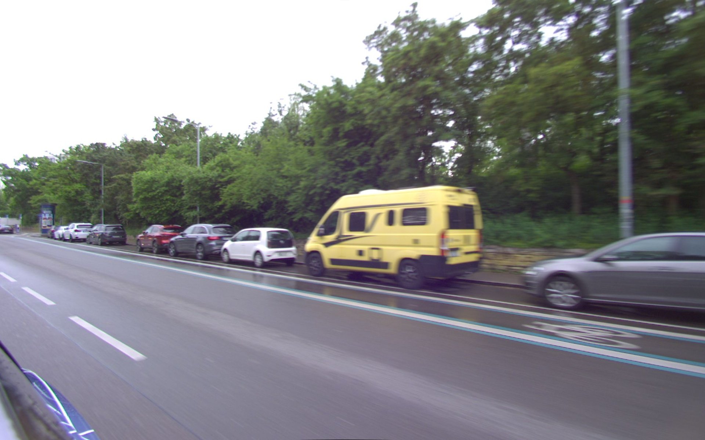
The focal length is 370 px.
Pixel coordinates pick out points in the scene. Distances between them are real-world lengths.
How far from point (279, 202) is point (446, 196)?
12.6 metres

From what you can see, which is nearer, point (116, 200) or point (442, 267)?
point (442, 267)

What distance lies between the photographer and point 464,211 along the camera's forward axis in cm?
911

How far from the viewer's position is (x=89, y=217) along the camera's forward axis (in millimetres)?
47718

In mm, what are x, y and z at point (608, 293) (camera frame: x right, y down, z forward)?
(4517, 1261, 6316)

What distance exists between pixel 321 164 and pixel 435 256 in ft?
28.6

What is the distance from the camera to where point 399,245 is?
9121 mm

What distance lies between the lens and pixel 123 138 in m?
44.5

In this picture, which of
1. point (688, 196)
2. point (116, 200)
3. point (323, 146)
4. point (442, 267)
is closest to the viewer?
point (442, 267)

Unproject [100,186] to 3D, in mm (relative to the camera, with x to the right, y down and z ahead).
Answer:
(-28705, -3628, 42707)

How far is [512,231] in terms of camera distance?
39.0 feet

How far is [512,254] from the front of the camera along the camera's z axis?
11285 mm

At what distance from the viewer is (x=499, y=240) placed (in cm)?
1163

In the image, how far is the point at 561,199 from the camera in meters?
12.5

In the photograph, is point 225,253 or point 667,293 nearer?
point 667,293

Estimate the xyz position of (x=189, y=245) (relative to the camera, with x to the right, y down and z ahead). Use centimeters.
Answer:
(-760, 125, 1762)

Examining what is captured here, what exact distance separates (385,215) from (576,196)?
24.0 feet

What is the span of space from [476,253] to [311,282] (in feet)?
31.5

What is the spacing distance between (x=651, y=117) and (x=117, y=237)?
3260 cm

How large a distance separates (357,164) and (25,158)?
312ft

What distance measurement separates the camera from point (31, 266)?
14.8 meters

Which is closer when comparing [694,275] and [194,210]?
[694,275]

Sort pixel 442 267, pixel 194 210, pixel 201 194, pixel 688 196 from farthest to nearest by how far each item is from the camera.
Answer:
pixel 194 210 → pixel 201 194 → pixel 688 196 → pixel 442 267
